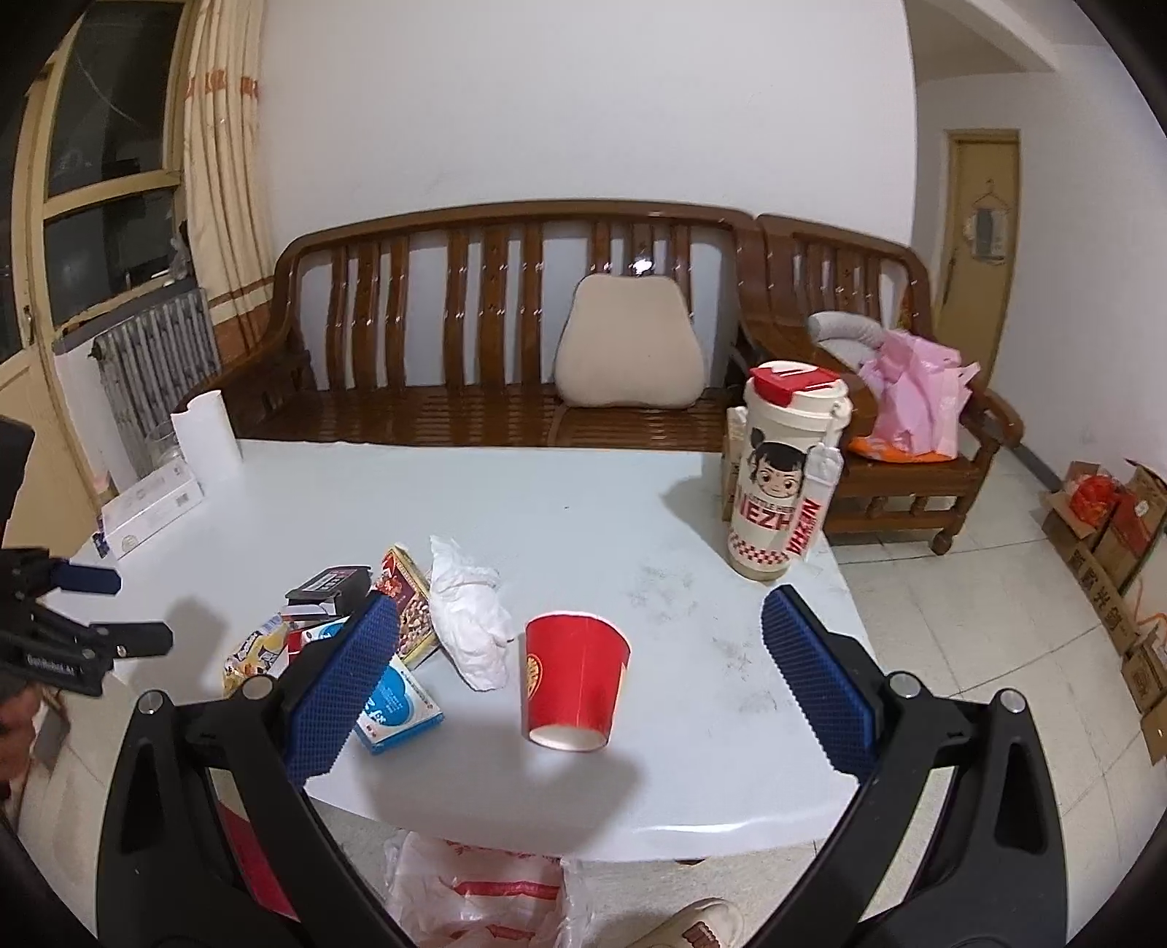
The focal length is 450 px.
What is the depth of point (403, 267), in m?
1.316
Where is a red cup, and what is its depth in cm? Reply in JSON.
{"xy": [573, 682], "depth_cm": 25.7}
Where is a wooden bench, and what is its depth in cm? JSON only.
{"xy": [511, 343], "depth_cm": 136.5}
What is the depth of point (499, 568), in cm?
42.0
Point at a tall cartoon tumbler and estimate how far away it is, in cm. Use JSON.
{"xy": [788, 486], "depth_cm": 32.7}
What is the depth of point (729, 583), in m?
0.395
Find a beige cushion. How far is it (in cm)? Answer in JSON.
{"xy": [629, 352], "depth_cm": 118.9}
